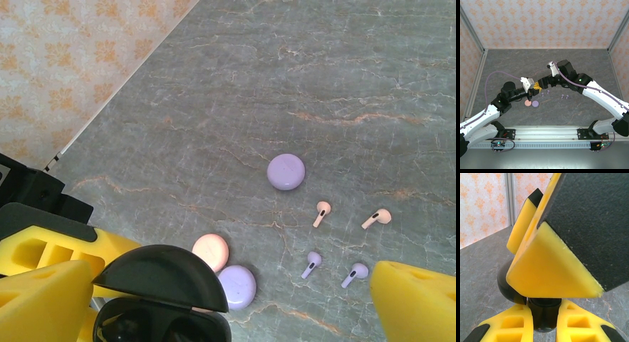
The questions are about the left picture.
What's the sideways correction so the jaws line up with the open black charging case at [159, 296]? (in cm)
2.2 cm to the left.
